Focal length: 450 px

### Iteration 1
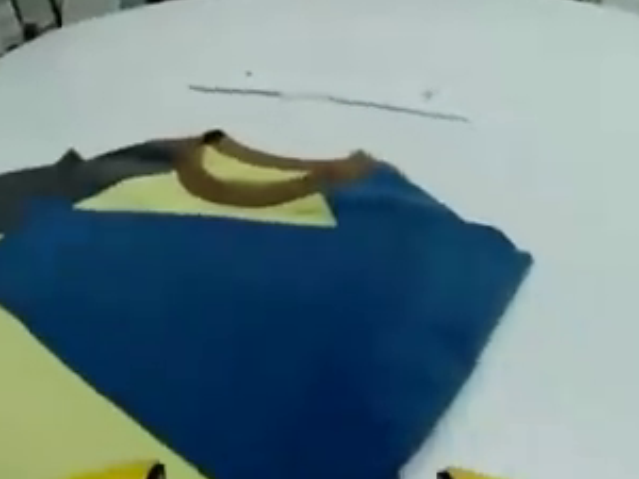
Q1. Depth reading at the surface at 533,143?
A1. Approx. 0.28 m.

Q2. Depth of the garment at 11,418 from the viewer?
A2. Approx. 0.16 m.

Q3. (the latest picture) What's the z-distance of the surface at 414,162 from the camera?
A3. Approx. 0.27 m.


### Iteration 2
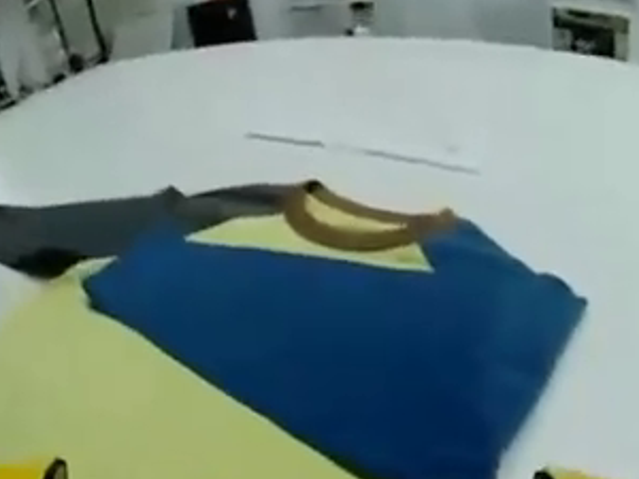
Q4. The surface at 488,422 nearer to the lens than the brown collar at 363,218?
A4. Yes.

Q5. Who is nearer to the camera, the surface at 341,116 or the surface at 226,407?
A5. The surface at 226,407.

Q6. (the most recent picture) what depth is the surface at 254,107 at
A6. Approx. 0.64 m.


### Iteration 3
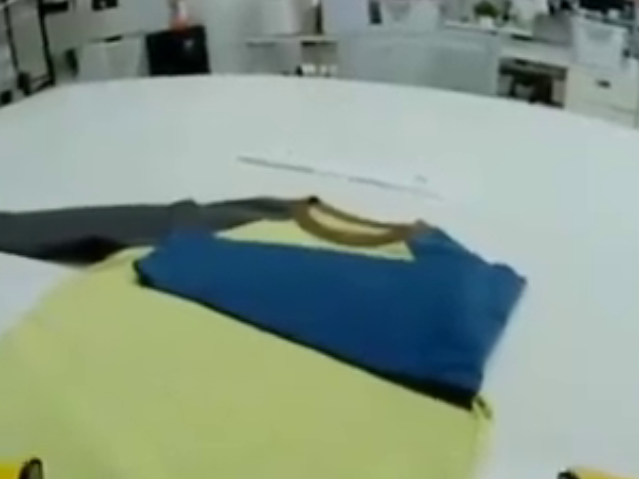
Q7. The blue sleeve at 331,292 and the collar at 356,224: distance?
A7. Approx. 0.11 m.

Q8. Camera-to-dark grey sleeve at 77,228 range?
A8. Approx. 0.46 m.

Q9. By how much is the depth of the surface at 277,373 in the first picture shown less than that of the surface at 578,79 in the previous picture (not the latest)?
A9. 0.43 m.

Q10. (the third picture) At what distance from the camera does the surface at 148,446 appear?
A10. Approx. 0.23 m.

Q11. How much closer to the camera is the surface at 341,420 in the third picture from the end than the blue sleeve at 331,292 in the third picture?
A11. 0.20 m.

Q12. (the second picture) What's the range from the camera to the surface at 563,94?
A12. Approx. 0.54 m.

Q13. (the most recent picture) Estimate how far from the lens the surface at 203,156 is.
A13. Approx. 0.66 m.

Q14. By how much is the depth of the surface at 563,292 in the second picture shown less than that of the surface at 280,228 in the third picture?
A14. 0.20 m.

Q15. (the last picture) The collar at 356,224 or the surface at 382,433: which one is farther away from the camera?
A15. The collar at 356,224.

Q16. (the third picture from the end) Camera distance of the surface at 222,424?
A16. Approx. 0.15 m.

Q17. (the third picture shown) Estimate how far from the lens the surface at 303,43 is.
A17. Approx. 2.77 m.

